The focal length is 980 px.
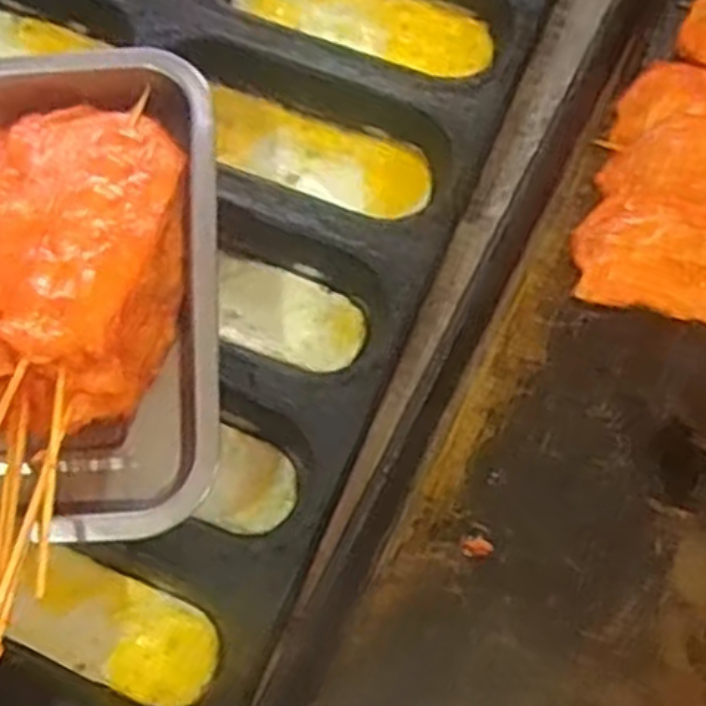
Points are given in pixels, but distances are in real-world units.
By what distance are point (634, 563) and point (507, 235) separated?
0.184 metres

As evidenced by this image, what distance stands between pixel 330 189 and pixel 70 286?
0.590ft

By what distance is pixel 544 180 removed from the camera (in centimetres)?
56.1

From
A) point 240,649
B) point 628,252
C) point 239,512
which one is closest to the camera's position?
point 240,649

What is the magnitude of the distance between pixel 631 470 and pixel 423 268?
150 millimetres

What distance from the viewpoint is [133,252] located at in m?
0.480

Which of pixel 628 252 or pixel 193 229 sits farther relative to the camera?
pixel 628 252

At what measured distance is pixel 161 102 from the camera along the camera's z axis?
52.0cm

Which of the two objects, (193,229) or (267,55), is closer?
(193,229)

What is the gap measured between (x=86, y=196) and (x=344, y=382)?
0.158m

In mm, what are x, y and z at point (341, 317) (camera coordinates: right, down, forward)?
(-7, -19, 551)

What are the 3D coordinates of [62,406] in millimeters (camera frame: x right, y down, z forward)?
(-135, 25, 448)

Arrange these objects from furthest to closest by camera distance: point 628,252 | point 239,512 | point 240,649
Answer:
point 628,252 > point 239,512 > point 240,649

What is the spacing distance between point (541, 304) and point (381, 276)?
102 millimetres

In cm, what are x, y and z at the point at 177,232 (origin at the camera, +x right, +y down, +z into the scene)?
(-9.1, -6.2, 50.4)

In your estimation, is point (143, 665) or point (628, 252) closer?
point (143, 665)

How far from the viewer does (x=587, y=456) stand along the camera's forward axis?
1.711 ft

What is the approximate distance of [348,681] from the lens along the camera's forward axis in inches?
19.17

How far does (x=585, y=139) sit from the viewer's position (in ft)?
1.964

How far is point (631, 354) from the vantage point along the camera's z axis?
54.2 cm

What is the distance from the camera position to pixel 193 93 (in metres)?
0.515

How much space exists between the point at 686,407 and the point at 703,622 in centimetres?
11.1

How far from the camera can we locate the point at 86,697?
0.454m
